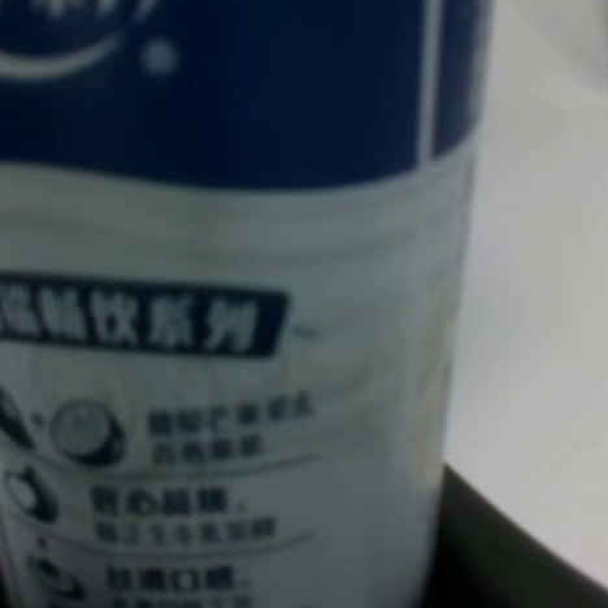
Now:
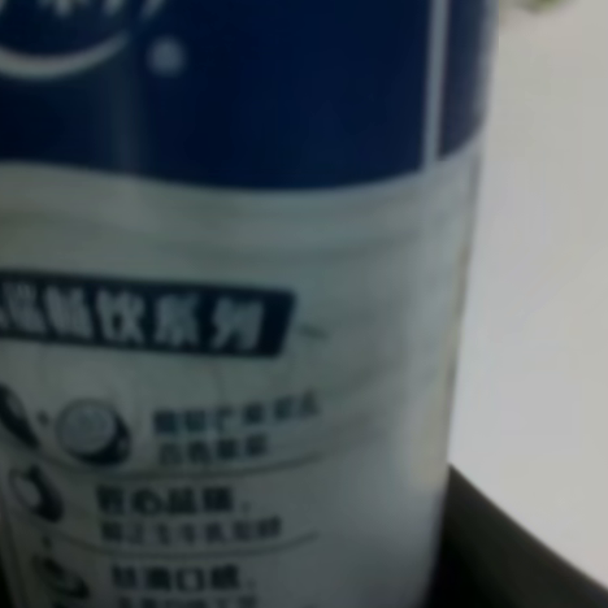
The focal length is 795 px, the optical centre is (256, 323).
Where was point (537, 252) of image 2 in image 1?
[593, 314]
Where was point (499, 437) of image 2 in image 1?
[529, 501]
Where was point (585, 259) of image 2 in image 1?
out of view
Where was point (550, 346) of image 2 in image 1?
[595, 414]
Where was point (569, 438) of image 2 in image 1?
[603, 516]
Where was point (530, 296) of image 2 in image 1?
[581, 358]
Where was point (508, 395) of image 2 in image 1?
[544, 458]
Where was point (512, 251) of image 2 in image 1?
[568, 308]
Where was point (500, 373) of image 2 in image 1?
[539, 433]
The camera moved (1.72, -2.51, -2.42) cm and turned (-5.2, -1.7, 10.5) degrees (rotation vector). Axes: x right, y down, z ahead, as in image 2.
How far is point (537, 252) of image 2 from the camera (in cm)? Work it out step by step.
In image 1: (593, 314)
Lens distortion: small
Corrected for the turn = (593, 314) rotated by (5.2, 1.7, -10.5) degrees = (610, 176)
Parallax in y = 176 - 252 = -76 px
Pixels from centre = 176 - 323 = -147 px
Depth = (focal length · move down - pixels from centre · move ahead) / parallax = (795 · (-2.51) - (-147) · (-2.42)) / (-76) = (-1995.45 - 355.74) / (-76) = -2351.19 / (-76) = 30.9 cm
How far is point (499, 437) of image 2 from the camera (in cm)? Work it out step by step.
In image 1: (529, 501)
Lens distortion: small
Corrected for the turn = (529, 501) rotated by (5.2, 1.7, -10.5) degrees = (573, 374)
Parallax in x = 573 - 499 = 74 px
Pixels from centre = 573 - 256 = 317 px
Depth = (focal length · move right - pixels from centre · move ahead) / parallax = (795 · 1.72 - 317 · (-2.42)) / 74 = (1367.4 - (-767.14)) / 74 = 2134.54 / 74 = 28.8 cm
